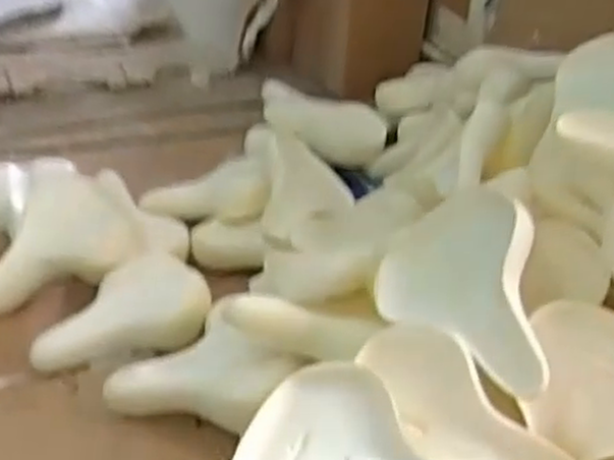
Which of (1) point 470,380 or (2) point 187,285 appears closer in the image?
(1) point 470,380

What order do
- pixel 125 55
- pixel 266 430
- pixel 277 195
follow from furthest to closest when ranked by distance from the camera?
pixel 125 55 > pixel 277 195 > pixel 266 430

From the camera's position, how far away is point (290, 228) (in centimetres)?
130.4

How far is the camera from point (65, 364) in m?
1.13

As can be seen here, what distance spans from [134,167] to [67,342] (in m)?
0.59

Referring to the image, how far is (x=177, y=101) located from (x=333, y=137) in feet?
1.48

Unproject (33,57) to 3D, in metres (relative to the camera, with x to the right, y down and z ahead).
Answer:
(-0.600, -0.377, 1.968)

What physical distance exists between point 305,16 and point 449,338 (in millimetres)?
1306

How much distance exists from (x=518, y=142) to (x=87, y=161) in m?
0.91

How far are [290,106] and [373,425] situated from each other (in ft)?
3.28

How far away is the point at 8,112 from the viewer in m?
1.80

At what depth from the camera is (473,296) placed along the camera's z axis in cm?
78.4

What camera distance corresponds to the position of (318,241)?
4.229 ft

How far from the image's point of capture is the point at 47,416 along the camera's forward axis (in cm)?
107.3

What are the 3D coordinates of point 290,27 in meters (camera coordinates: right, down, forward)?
(-0.029, -0.470, 1.967)

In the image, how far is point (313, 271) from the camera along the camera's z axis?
1.02m

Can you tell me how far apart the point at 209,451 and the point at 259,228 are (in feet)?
1.50

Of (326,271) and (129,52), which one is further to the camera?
(129,52)

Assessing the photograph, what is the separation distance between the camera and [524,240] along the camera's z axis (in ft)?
2.58

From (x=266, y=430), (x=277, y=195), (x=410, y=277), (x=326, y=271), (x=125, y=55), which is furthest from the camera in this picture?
(x=125, y=55)

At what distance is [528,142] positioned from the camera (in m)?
1.09

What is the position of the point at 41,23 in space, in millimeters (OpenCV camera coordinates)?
(-619, -482, 2103)

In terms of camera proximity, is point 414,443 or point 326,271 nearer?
point 414,443
